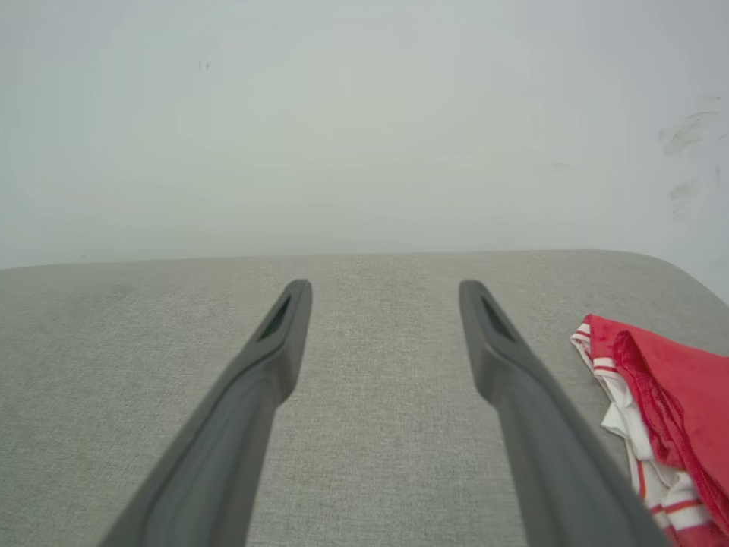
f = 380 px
### Please determine how far apart the spot at (631, 285) and the spot at (438, 96) are. I need it in m.
Around 0.369 metres

### The spot at (631, 285) is less than 0.16 metres from camera, true?
Nope

### How much further from the camera does the spot at (438, 96) appear to be than the spot at (301, 520) in m?
Around 0.329 metres

### which is deeper the spot at (607, 20) or the spot at (463, 369)
The spot at (607, 20)

### Is the separation between the spot at (507, 184) and the camera under 1 metre?
Yep

### Is the spot at (607, 491) in excess of 0.1 metres from the lens?
Nope

### What's the 3D distance the spot at (507, 184) to the spot at (607, 20) in m?
Around 0.253 metres

